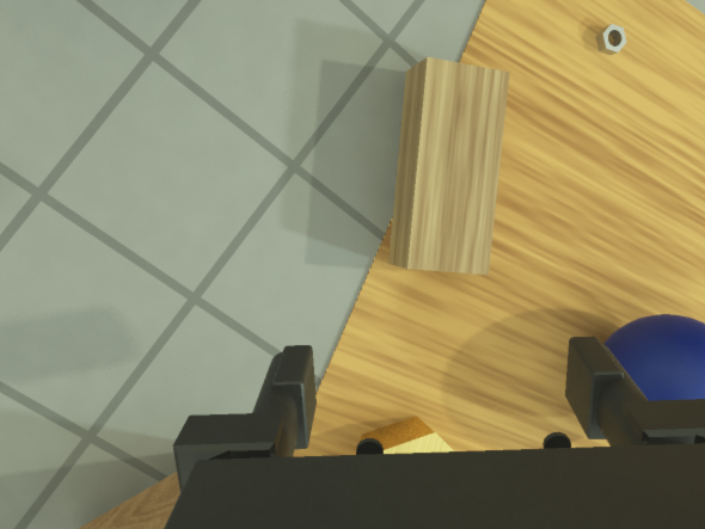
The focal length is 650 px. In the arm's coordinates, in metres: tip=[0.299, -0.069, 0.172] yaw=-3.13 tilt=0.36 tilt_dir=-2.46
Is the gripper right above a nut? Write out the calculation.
Nut: pixel (617, 38)
Spot straight below the gripper: (366, 324)
Gap right in the image ≈ 0.105 m
Gap up in the image ≈ 0.107 m
Image right, in the arm's axes = (cos(yaw), sin(yaw)) = (cos(-3.13), sin(-3.13)) = (-1.000, -0.012)
Image up, in the arm's axes = (-sin(yaw), cos(yaw)) = (0.012, -1.000)
Move = gap right · image right + gap up · image up = 0.105 · (-1.000, -0.012) + 0.107 · (0.012, -1.000) = (-0.104, -0.108) m
Goal = tip + move = (0.299, -0.069) + (-0.104, -0.108) = (0.195, -0.177) m
Distance to move = √((-0.104)² + (-0.108)²) = 0.150 m
Lined up (within 0.02 m)? 0.150 ≥ 0.02, so no
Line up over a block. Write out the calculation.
Block: pixel (448, 166)
Spot straight below the gripper: (366, 324)
Gap right in the image ≈ 0.025 m
Gap up in the image ≈ 0.056 m
Image right, in the arm's axes = (cos(yaw), sin(yaw)) = (cos(-3.13), sin(-3.13)) = (-1.000, -0.012)
Image up, in the arm's axes = (-sin(yaw), cos(yaw)) = (0.012, -1.000)
Move = gap right · image right + gap up · image up = 0.025 · (-1.000, -0.012) + 0.056 · (0.012, -1.000) = (-0.024, -0.056) m
Goal = tip + move = (0.299, -0.069) + (-0.024, -0.056) = (0.275, -0.125) m
Distance to move = √((-0.024)² + (-0.056)²) = 0.061 m
Lined up already (within 0.02 m)? 0.061 ≥ 0.02, so no
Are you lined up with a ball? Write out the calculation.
Ball: pixel (682, 362)
Spot straight below the gripper: (366, 324)
Gap right in the image ≈ 0.100 m
Gap up in the image ≈ -0.012 m
Image right, in the arm's axes = (cos(yaw), sin(yaw)) = (cos(-3.13), sin(-3.13)) = (-1.000, -0.012)
Image up, in the arm's axes = (-sin(yaw), cos(yaw)) = (0.012, -1.000)
Move = gap right · image right + gap up · image up = 0.100 · (-1.000, -0.012) + (-0.012) · (0.012, -1.000) = (-0.100, 0.011) m
Goal = tip + move = (0.299, -0.069) + (-0.100, 0.011) = (0.199, -0.058) m
Distance to move = √((-0.100)² + 0.011²) = 0.101 m
Lined up (within 0.02 m)? 0.101 ≥ 0.02, so no
